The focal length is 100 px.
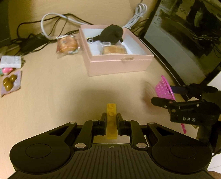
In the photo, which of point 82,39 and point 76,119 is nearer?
point 76,119

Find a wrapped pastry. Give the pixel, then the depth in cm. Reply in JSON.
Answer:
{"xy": [114, 50], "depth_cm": 28.8}

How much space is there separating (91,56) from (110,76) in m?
0.082

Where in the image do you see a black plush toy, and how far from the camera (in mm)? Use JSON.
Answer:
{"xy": [112, 33], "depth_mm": 313}

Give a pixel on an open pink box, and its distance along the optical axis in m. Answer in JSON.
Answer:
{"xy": [117, 62], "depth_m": 0.250}

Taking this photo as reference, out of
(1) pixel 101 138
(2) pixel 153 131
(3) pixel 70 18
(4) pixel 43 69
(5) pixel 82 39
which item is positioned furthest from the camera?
(3) pixel 70 18

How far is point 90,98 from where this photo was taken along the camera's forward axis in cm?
22.5

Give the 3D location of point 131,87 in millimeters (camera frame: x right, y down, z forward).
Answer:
(57, -8, 275)

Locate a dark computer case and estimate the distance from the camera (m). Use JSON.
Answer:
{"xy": [186, 34], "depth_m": 0.262}

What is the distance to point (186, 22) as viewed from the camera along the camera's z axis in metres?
0.237

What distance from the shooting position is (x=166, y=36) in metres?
0.322

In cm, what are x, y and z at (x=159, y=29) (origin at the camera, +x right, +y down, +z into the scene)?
(20.5, -25.8, 34.4)

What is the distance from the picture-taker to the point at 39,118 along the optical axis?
0.167 meters

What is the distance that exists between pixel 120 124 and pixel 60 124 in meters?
0.134

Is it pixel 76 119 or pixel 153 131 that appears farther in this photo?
pixel 76 119

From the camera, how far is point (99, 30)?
340 mm

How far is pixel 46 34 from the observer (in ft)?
0.810

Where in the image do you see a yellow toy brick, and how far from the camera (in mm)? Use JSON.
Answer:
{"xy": [111, 110], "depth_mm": 149}

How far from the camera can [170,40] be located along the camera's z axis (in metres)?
0.310

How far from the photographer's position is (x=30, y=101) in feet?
0.588

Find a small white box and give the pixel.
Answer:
[10,62]

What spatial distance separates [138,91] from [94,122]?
0.651ft

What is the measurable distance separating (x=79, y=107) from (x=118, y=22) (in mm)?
414
